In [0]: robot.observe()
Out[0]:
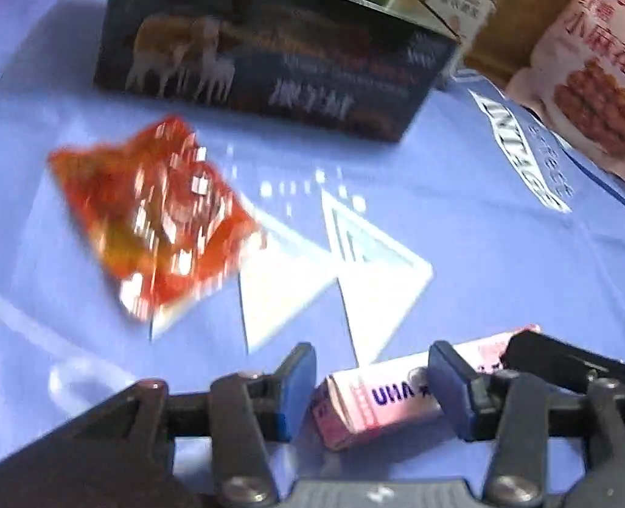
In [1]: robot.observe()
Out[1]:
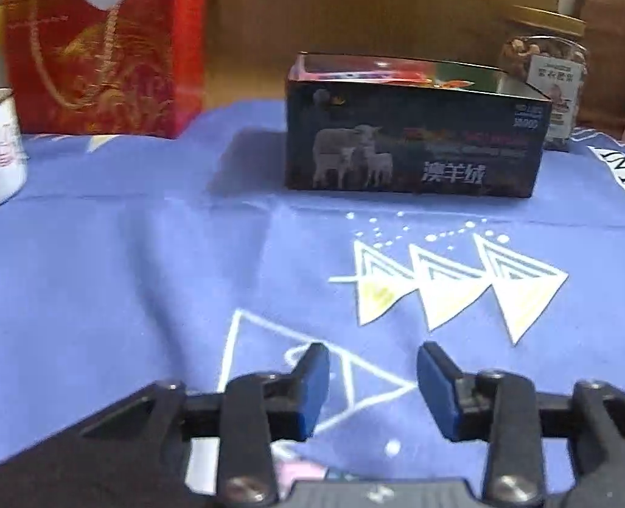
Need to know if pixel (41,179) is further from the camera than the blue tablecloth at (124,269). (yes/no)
Yes.
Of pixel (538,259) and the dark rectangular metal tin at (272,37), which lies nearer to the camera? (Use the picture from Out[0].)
The dark rectangular metal tin at (272,37).
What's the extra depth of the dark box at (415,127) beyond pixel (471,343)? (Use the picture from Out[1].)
~91 mm.
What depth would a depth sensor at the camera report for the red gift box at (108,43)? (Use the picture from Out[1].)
~364 mm.
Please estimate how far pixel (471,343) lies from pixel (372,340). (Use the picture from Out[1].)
~51 mm.
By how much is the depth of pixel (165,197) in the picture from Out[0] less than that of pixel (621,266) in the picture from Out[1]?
82 mm.
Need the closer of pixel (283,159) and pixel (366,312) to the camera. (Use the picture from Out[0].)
Pixel (366,312).
